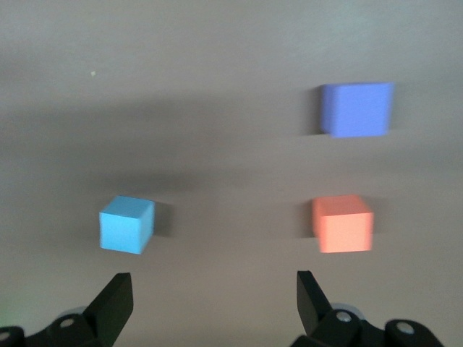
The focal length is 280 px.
1. Suppose the blue block at [127, 225] and the purple block at [357, 109] switched positions. On which side of the purple block at [357, 109] would the blue block at [127, 225] then be, left or right?
A: right
B: left
A
2. With the camera looking straight north, which compass direction, east or west, leads from the orange block at [343, 223] toward the blue block at [127, 225]?
A: east
B: west
B
3. Reading the picture upward from its lower edge, which comes last, the blue block at [127, 225] or the purple block at [357, 109]?
A: the purple block
B: the blue block
A
4. To tow the purple block at [357, 109] further from the centre of the photo, which side of it should the rope be tied to, right or left?
A: left
B: right
B
5. After flipping this image so left swaps with right, is the orange block at [343, 223] on the left or right?
A: right
B: left
B
